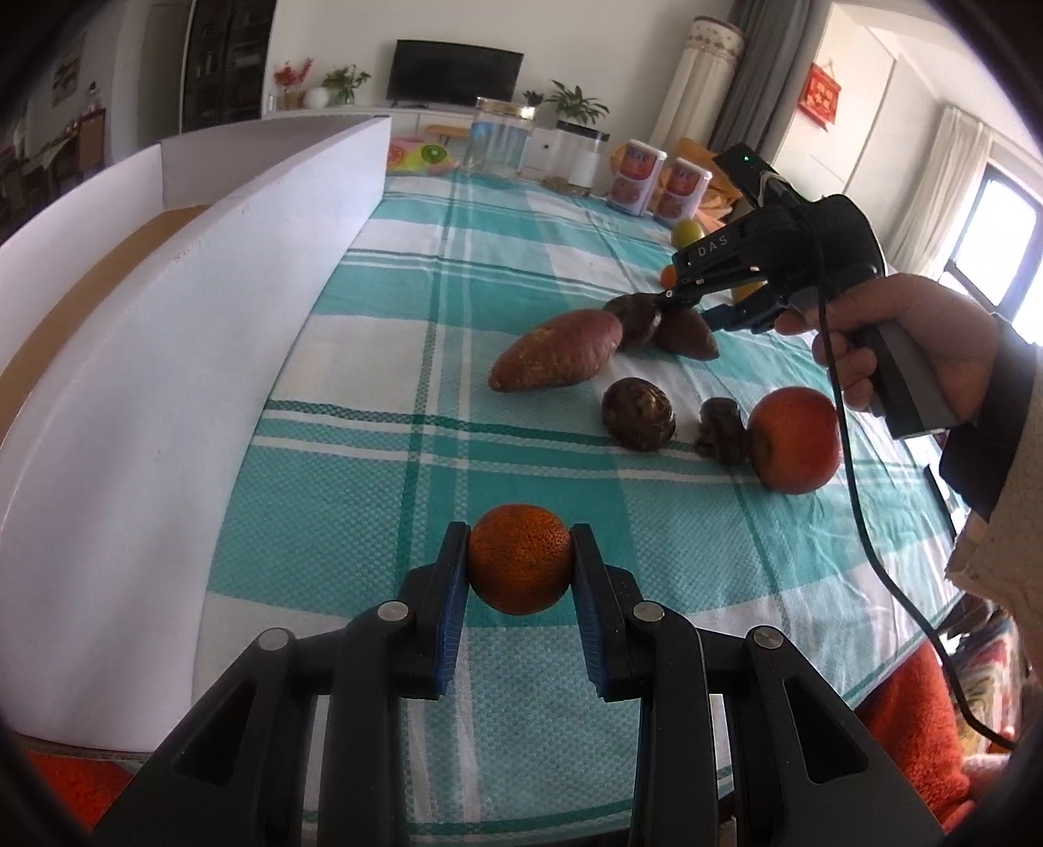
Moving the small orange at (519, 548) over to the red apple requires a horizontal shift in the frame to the right.
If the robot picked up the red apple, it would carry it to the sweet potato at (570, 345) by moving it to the left in the frame.
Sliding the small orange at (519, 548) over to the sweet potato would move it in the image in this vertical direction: up.
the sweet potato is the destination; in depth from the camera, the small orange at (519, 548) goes farther
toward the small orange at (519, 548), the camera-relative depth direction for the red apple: closer
